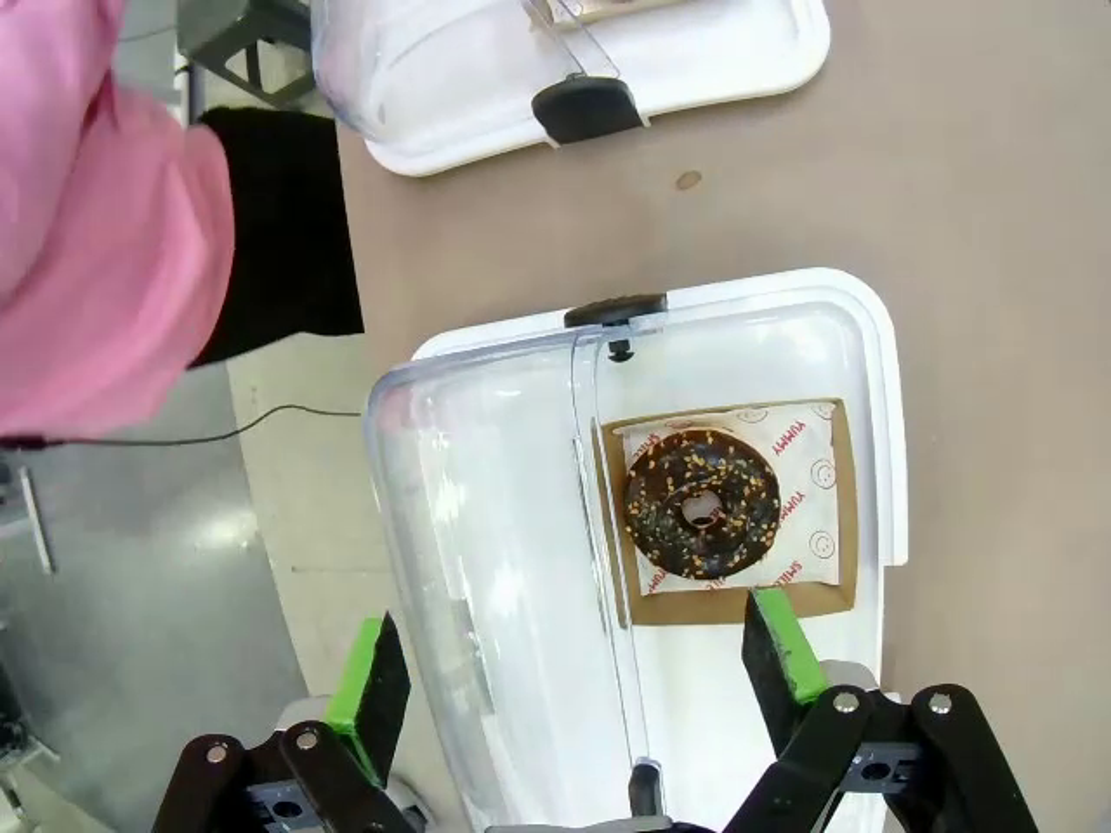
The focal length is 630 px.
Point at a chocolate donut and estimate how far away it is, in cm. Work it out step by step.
Pixel: (703, 469)
Endpoints: (625, 504), (778, 504)
Apparent span = 778 − 625 = 153 px
Actual span ≈ 9.0 cm
Distance from the camera = focal length × actual span / apparent span = 630 × 9.0 / 153 = 37.1 cm
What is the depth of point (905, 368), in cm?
34.0
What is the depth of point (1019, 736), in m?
0.348
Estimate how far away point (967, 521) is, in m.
0.342
